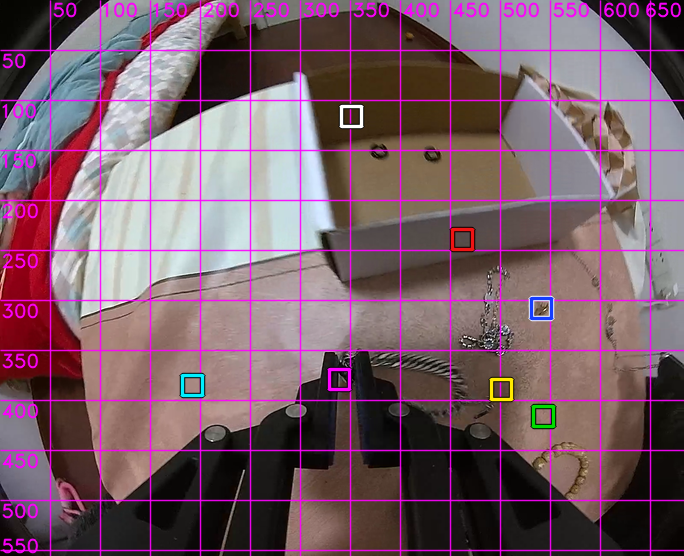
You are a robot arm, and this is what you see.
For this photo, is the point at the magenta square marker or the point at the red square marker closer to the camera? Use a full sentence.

Of the point at the magenta square marker and the point at the red square marker, the shallower in depth is the point at the red square marker.

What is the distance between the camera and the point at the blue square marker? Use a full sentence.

Measured from the camera, the point at the blue square marker is 5.8 in away.

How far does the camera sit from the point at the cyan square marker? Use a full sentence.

The distance from the camera to the point at the cyan square marker comes out to 5.9 in.

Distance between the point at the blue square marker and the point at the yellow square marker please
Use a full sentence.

A straight line from the point at the blue square marker to the point at the yellow square marker would be 2.5 in long.

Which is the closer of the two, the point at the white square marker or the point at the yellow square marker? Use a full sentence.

Comparing how far the point at the white square marker and the point at the yellow square marker are from the camera, the nearer is the point at the yellow square marker.

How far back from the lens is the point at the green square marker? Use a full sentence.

The camera sees the point at the green square marker at a depth of 5.1 in.

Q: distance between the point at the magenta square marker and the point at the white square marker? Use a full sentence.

Going straight from the point at the magenta square marker to the point at the white square marker covers 7.2 in.

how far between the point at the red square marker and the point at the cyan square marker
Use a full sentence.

The vector from the point at the red square marker to the point at the cyan square marker has a length of 7.5 in.

